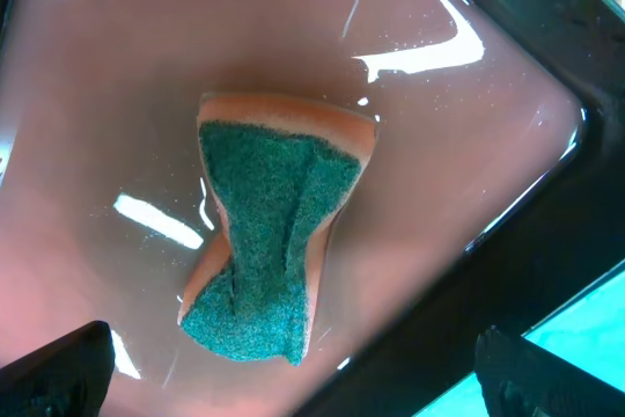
Question: Where is the sponge near (x=286, y=146) left-right relative to the gripper fingers, and how far?
Answer: 0.2 centimetres left

Question: Identify whether the end effector should move up or down in the wrist image to point at the sponge near (x=286, y=146).
[a] down
[b] up
Answer: [b]

